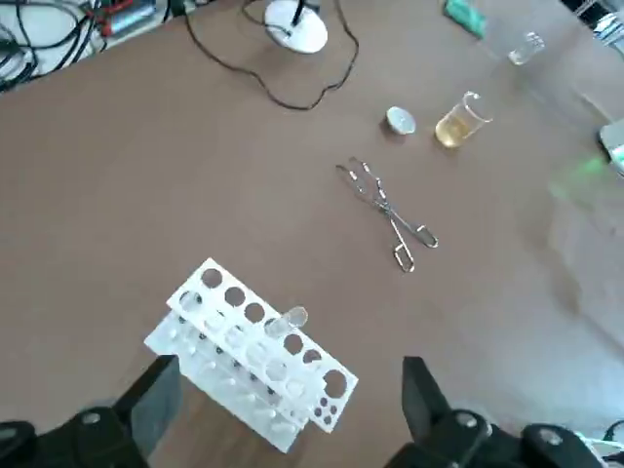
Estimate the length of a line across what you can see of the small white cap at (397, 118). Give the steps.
True span ≈ 7.1 cm
Edge pixels: (388, 108), (412, 133)
Span in the image = √((412 − 388)² + (133 − 108)²) = 35 px
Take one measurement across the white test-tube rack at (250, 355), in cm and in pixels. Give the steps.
True span ≈ 22.3 cm
Edge pixels: (171, 295), (334, 427)
Span in the image = √((334 − 171)² + (427 − 295)²) = 210 px
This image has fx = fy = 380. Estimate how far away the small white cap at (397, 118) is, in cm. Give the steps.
Depth = focal length × true span ÷ span in the image = 380 × 7.1 ÷ 35 = 77.1 cm
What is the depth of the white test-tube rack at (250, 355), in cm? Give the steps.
Depth = focal length × true span ÷ span in the image = 380 × 22.3 ÷ 210 = 40.4 cm
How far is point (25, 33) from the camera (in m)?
0.548
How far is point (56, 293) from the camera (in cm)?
43.7
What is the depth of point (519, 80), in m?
1.115
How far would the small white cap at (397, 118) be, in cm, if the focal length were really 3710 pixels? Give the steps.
Depth = focal length × true span ÷ span in the image = 3710 × 7.1 ÷ 35 = 752.6 cm
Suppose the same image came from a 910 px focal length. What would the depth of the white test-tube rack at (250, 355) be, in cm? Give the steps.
Depth = focal length × true span ÷ span in the image = 910 × 22.3 ÷ 210 = 96.6 cm
